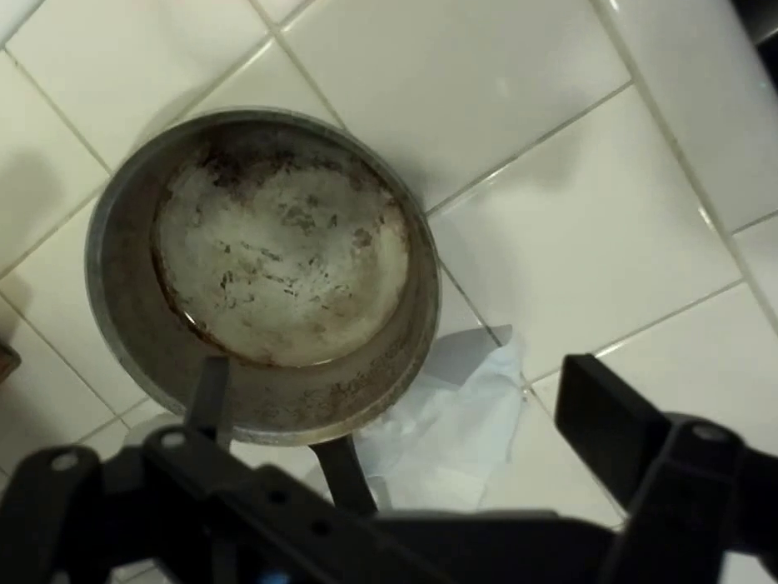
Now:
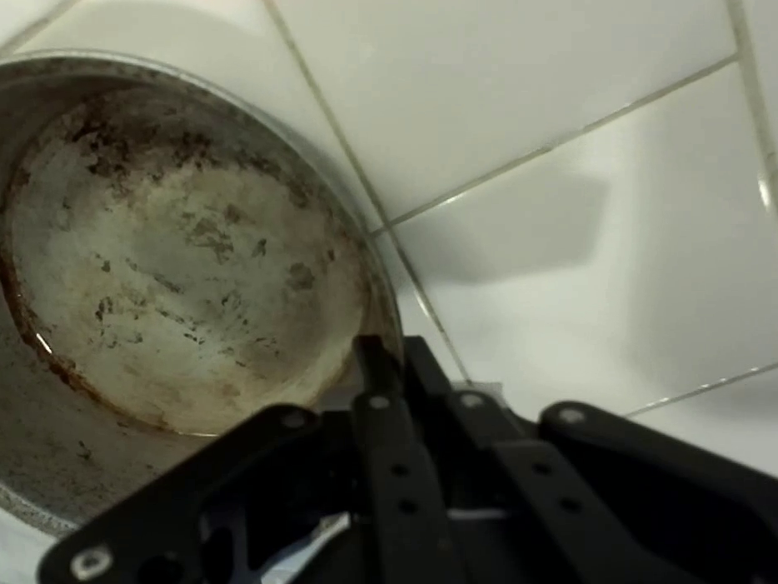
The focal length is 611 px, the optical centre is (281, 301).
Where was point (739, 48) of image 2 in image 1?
[632, 76]
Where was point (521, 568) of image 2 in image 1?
on the gripper
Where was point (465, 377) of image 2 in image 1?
[483, 323]
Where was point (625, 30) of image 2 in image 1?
[552, 74]
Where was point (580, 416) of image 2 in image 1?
on the gripper
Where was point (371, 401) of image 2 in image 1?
on the gripper
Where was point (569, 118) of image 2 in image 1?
[525, 135]
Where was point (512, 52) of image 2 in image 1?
[479, 98]
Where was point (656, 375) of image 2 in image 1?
[627, 308]
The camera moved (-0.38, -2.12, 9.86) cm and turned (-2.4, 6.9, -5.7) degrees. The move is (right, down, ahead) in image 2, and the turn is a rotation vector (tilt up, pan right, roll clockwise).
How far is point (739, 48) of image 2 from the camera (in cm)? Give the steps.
In image 1: (632, 76)
Lens distortion: small
Corrected for the turn = (632, 76) rotated by (2.4, -6.9, 5.7) degrees = (565, 92)
Disparity in x = 565 - 739 = -174 px
Pixels from centre = 565 - 281 = 284 px
Depth = (focal length * move right - pixels from centre * move ahead) / disparity = (611 * (-0.38) - 284 * 9.86) / (-174) = (-232.18 - 2800.24) / (-174) = -3032.42 / (-174) = 17.4 cm
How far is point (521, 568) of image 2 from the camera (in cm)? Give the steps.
In image 1: it moves with the camera, so can't triangulate
Estimated depth ~ 8.6 cm
